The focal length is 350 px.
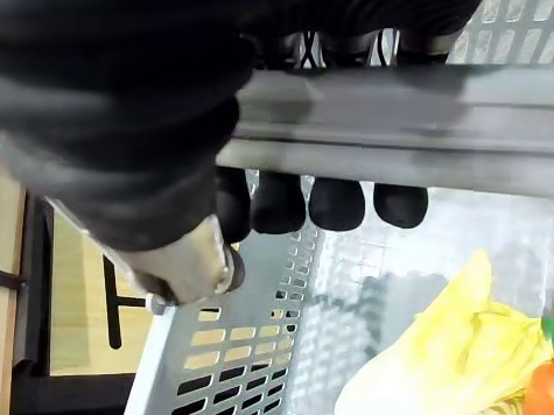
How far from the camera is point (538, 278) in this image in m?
0.280

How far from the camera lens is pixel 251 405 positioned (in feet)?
0.902

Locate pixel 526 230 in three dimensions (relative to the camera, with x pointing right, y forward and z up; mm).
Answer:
(207, 294, -19)

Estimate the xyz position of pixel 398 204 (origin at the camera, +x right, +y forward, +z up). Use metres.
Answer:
(0.037, 0.106, 0.001)

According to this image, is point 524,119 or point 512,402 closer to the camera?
point 524,119

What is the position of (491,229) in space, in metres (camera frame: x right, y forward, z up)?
(0.184, 0.305, -0.018)

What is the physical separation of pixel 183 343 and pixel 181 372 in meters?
0.017

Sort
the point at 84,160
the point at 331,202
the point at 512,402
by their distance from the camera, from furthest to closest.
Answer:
the point at 512,402
the point at 331,202
the point at 84,160

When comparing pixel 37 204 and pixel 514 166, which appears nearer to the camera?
pixel 514 166

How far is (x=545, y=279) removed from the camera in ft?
0.908

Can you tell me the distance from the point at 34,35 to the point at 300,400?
34.0cm

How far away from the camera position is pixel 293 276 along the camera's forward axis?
320 mm

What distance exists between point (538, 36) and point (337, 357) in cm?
28.8

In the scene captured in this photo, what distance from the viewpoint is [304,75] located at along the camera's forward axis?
0.091m

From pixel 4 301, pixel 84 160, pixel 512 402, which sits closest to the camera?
pixel 84 160

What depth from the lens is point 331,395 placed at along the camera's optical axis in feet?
1.022

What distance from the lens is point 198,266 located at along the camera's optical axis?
0.284ft

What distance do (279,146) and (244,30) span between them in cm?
3.2

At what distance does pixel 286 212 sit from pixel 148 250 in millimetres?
50

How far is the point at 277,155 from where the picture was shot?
0.101 meters

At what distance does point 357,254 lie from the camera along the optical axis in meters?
0.341

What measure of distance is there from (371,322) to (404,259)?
0.209ft
